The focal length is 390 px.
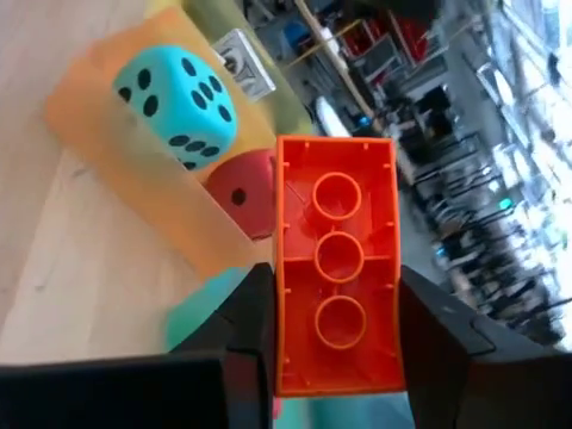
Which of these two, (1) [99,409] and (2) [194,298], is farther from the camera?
(2) [194,298]

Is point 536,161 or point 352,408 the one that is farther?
point 536,161

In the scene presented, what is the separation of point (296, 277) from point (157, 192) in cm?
22.8

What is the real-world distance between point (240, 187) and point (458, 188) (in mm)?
4724

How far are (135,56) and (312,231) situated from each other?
28.1cm

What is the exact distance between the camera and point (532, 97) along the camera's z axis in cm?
419.6

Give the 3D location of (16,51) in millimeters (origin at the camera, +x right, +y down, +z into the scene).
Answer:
(-193, -116, 280)

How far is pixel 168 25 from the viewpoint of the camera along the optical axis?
1.220 feet

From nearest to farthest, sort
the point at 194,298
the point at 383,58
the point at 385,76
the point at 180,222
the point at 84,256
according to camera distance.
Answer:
the point at 84,256, the point at 194,298, the point at 180,222, the point at 383,58, the point at 385,76

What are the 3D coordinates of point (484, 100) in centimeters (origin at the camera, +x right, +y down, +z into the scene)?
(234.3, -134.3, 448.2)

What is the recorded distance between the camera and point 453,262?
4526mm

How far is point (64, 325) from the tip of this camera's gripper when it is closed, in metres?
0.19

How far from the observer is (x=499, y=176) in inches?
172.41

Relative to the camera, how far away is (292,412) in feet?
1.21

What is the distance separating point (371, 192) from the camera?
10.3 centimetres

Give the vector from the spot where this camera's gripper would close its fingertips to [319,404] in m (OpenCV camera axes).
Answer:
(0.020, 0.171, 0.275)

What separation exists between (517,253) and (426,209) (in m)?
1.12

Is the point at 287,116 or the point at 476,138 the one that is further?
the point at 476,138

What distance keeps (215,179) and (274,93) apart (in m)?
0.28

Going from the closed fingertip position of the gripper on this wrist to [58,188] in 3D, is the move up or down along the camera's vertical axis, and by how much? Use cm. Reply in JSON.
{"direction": "up", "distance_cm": 3.6}

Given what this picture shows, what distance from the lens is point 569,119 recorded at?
3827 mm

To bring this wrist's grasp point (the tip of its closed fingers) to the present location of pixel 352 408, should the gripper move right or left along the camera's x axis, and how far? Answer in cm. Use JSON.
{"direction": "right", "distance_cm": 4.9}

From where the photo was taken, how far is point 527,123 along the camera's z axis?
4.26m

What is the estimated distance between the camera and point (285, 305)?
9.2 centimetres

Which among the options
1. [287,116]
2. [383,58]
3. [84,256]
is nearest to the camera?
[84,256]

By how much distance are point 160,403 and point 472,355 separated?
0.160ft

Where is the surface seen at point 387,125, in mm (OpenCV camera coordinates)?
(716, -622, 2698)
